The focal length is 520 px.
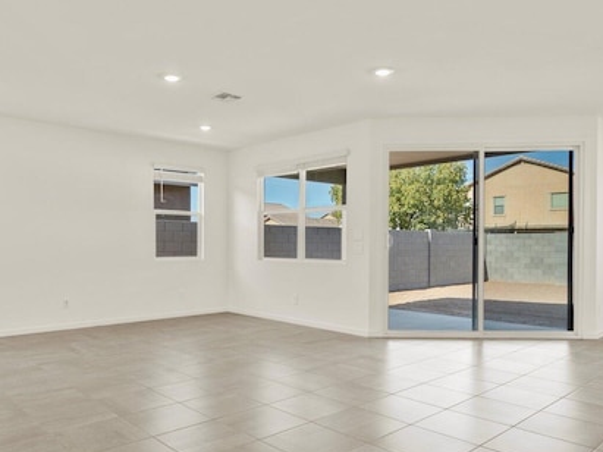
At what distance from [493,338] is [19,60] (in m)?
5.25

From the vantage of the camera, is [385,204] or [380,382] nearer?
[380,382]

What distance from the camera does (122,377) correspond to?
393 centimetres

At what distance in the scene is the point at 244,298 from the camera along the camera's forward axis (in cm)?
746

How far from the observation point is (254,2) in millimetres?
3038

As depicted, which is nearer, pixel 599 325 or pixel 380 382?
pixel 380 382

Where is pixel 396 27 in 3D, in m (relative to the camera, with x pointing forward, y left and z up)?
(3.41, -0.60, 1.27)

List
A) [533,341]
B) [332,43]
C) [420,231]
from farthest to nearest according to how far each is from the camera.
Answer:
[420,231] > [533,341] > [332,43]

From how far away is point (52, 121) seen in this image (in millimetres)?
5800

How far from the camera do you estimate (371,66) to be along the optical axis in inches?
163

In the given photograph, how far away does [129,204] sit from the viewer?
6.63 meters

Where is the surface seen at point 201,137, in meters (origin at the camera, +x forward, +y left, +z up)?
(6.84, 1.33, 1.17)

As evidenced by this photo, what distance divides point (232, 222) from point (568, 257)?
4.39 metres

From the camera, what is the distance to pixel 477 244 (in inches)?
230

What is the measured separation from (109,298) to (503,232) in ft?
15.8

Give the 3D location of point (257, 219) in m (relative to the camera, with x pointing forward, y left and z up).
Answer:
(7.26, 0.63, 0.09)

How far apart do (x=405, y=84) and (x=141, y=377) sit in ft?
10.9

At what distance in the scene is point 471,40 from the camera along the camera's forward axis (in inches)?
143

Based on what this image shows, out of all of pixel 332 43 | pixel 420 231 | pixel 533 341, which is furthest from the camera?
pixel 420 231

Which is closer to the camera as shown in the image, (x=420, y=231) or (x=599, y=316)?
(x=599, y=316)

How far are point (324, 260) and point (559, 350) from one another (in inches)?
105

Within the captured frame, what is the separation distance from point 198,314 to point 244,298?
70 centimetres

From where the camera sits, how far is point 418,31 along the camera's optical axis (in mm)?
3484
